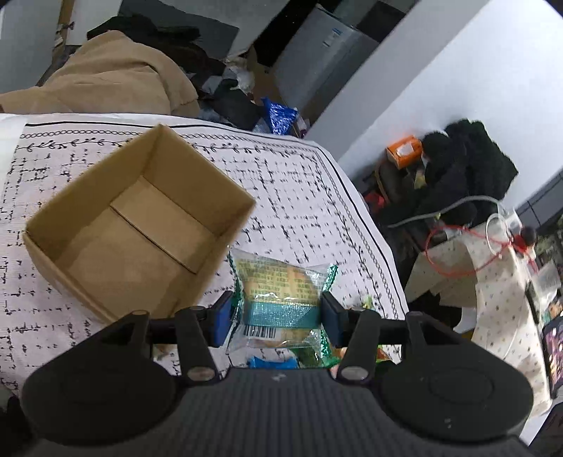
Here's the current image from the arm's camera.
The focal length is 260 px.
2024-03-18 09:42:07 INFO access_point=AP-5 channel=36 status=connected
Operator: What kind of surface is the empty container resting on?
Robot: A white cloth with dark spots
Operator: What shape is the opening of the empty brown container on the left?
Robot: Rectangular
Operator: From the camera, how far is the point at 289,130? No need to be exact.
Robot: about 1163 mm
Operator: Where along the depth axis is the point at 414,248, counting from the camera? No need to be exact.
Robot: about 801 mm
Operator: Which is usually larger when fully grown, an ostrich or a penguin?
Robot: An ostrich
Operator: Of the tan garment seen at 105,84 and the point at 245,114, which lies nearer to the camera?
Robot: the tan garment seen at 105,84
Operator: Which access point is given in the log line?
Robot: The access point is AP-5.
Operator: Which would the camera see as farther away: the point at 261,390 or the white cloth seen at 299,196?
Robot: the white cloth seen at 299,196
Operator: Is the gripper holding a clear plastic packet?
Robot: Yes, it is.
